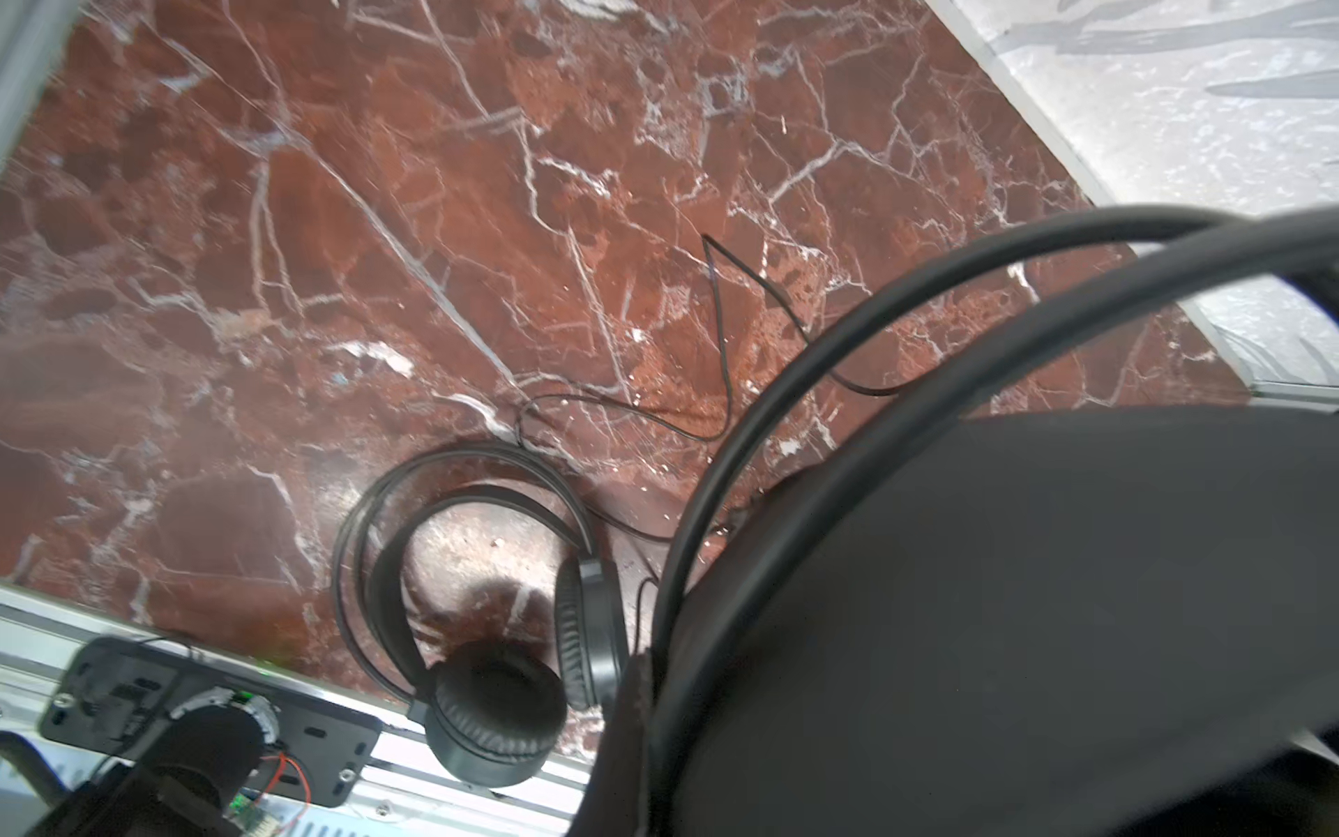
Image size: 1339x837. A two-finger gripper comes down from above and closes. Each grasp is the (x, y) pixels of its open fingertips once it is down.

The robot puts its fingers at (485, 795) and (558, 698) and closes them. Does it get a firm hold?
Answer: No

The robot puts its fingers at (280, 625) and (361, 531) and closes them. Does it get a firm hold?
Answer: No

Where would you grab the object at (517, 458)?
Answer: [[537, 619], [637, 624]]

